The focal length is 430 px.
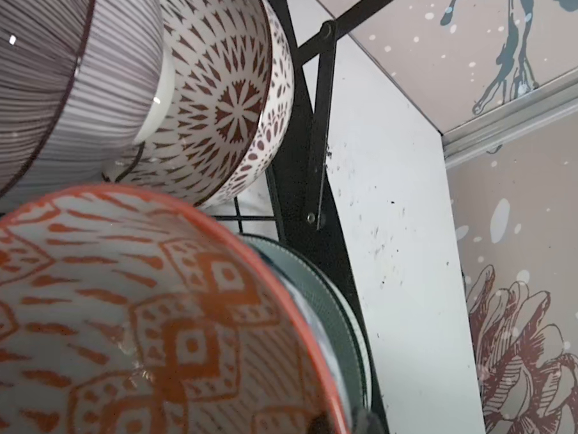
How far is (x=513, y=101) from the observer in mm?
626

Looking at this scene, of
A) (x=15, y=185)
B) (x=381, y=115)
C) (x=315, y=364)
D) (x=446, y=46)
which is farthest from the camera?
(x=446, y=46)

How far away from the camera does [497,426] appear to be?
1.718 ft

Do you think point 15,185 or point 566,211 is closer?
point 15,185

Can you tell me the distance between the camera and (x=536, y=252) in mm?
553

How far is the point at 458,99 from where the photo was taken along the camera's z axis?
2.098 ft

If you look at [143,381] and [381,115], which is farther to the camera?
[381,115]

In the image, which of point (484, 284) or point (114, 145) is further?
point (484, 284)

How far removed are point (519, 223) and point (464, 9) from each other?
0.942 ft

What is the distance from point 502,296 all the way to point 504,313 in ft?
0.074

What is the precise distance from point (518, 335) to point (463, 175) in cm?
25.4

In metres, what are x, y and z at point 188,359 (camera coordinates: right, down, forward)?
(-0.030, 0.042, 0.145)

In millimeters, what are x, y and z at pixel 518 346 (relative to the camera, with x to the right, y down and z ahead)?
(298, 155, 533)

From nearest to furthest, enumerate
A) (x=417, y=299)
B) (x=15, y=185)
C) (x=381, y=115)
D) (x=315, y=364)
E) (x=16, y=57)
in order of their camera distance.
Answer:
(x=315, y=364) < (x=15, y=185) < (x=16, y=57) < (x=417, y=299) < (x=381, y=115)

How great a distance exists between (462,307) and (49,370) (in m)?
0.476

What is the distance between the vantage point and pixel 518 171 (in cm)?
60.9

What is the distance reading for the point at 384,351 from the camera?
374 mm

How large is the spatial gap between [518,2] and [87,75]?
1.825 feet

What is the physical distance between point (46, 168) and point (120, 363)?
0.199 ft

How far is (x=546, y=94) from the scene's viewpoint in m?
0.593

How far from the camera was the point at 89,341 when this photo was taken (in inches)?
5.63

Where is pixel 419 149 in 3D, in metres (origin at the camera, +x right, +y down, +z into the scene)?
(0.179, -0.086, 0.565)

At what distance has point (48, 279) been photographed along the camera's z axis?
0.421ft
